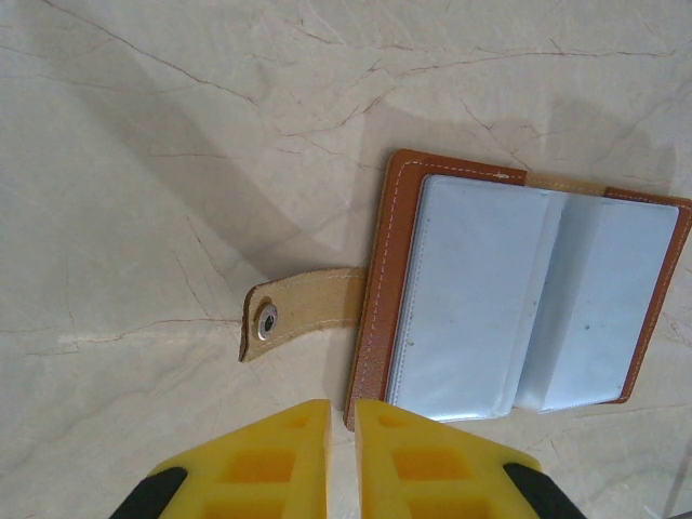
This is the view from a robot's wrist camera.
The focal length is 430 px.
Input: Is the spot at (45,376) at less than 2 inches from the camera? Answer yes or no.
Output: no
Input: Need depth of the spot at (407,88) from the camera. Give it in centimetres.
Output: around 13.6 centimetres
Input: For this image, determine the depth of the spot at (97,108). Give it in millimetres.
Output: around 107 millimetres
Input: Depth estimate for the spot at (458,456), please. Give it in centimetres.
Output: around 6.7 centimetres
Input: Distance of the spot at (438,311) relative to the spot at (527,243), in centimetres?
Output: around 4.3 centimetres
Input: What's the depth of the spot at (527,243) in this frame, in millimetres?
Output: around 159 millimetres
